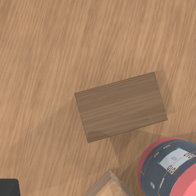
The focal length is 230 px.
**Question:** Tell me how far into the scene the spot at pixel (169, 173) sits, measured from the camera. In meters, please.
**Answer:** 0.148

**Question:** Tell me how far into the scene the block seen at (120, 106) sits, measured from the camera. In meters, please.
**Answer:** 0.185

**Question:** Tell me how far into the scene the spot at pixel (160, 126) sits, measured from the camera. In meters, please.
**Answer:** 0.221

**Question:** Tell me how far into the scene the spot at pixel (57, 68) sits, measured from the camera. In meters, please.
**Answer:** 0.220

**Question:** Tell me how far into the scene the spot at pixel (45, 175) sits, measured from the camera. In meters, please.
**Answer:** 0.216

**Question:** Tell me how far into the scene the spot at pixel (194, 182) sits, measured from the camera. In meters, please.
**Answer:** 0.119

